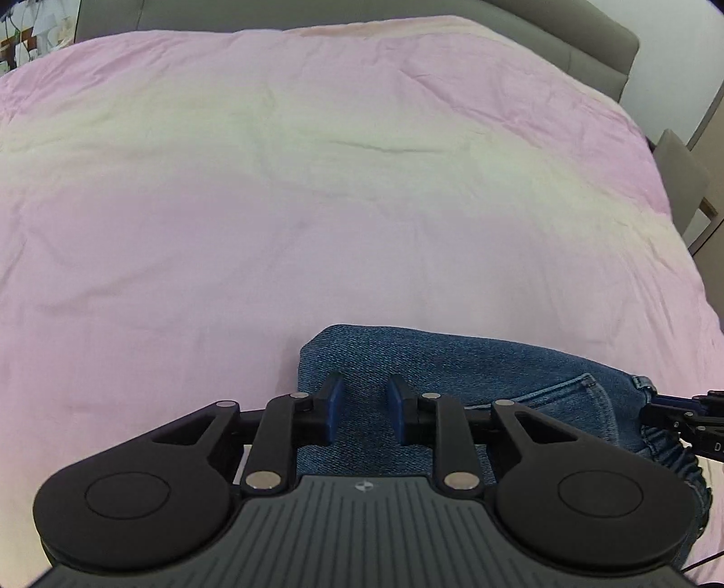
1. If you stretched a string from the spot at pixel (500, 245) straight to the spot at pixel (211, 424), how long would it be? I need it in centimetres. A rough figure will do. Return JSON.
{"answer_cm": 27}
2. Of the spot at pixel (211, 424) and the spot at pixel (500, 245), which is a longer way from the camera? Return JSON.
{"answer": "spot at pixel (500, 245)"}
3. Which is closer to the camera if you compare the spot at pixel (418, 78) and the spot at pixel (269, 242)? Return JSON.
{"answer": "spot at pixel (269, 242)"}
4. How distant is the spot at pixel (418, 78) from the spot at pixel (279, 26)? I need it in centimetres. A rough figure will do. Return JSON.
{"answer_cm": 45}
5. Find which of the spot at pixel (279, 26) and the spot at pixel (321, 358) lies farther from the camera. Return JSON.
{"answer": "spot at pixel (279, 26)"}
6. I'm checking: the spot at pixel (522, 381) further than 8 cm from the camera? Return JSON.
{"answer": true}
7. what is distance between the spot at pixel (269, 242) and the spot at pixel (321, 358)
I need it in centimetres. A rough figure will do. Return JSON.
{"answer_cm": 11}
